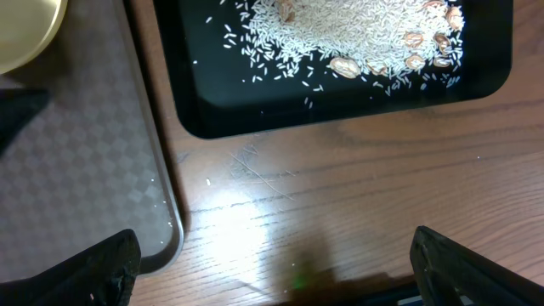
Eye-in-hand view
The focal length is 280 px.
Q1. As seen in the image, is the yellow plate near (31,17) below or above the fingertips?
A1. The yellow plate near (31,17) appears above the fingertips in the image.

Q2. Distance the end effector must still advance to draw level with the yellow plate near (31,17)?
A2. 7.6 in or so.

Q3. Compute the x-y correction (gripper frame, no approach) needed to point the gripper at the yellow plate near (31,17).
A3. Go 8.3 in to the left and 3.1 in up.

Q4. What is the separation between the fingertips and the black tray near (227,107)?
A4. Something like 7.3 in.

